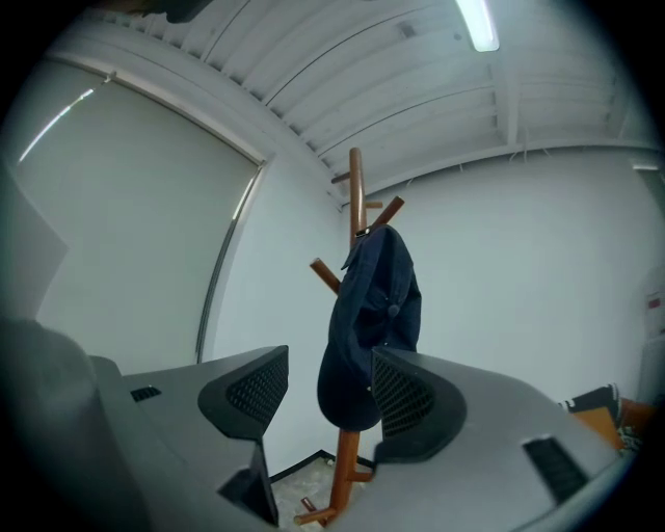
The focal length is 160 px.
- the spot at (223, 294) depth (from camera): 72.3 centimetres
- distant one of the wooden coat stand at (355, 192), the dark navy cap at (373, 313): the wooden coat stand
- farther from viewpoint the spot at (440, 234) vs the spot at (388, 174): the spot at (388, 174)
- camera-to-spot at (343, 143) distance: 124.1 centimetres
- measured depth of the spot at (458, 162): 103.8 centimetres
